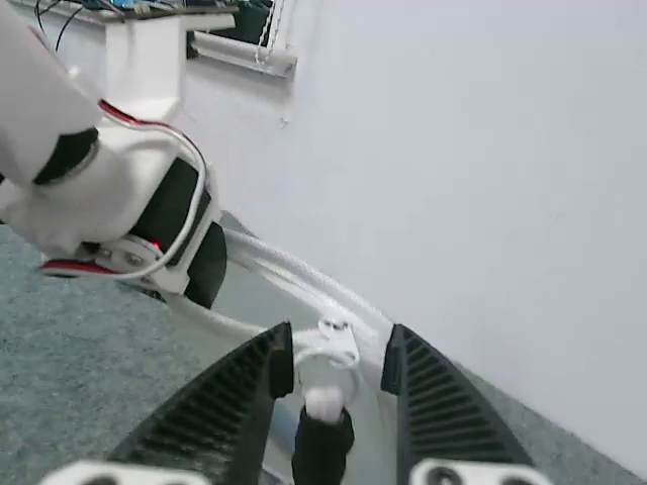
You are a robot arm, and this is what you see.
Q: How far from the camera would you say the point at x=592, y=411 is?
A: The camera is 44.9 cm from the point at x=592, y=411.
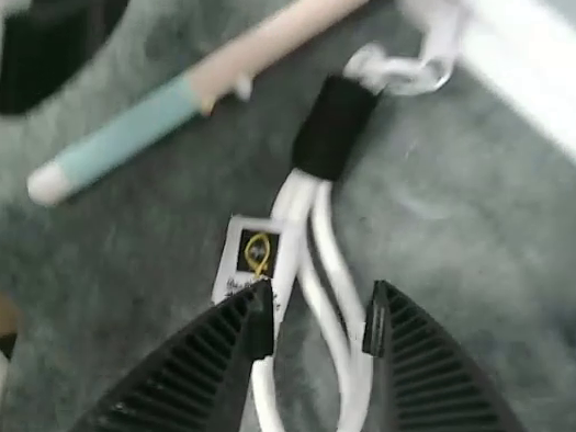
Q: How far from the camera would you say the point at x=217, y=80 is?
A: The camera is 17.9 cm from the point at x=217, y=80.
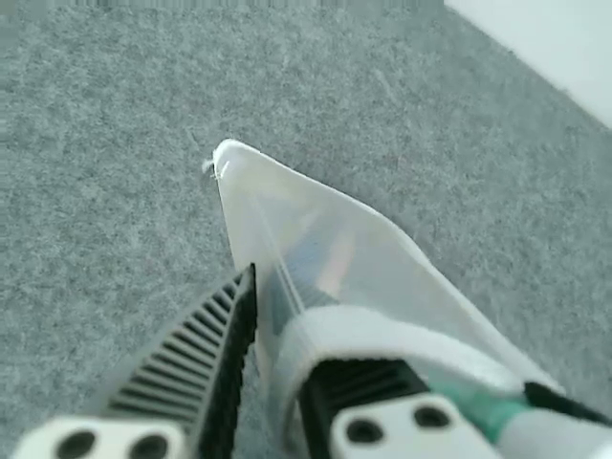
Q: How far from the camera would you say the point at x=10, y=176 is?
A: The camera is 24.5 cm from the point at x=10, y=176.
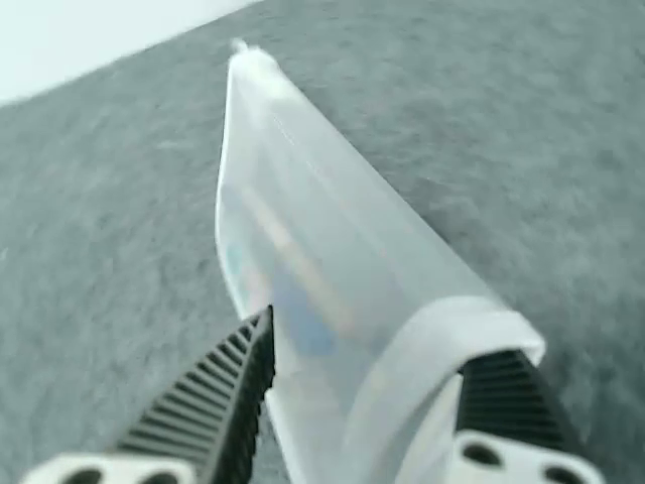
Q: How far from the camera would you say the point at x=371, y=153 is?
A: The camera is 31.7 cm from the point at x=371, y=153.
